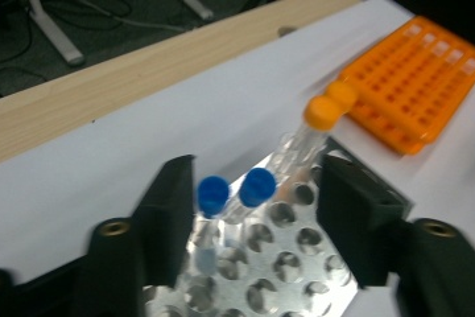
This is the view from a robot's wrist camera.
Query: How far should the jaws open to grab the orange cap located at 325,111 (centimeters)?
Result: I'd say 2.0cm.
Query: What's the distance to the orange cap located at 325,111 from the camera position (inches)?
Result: The depth is 6.8in.
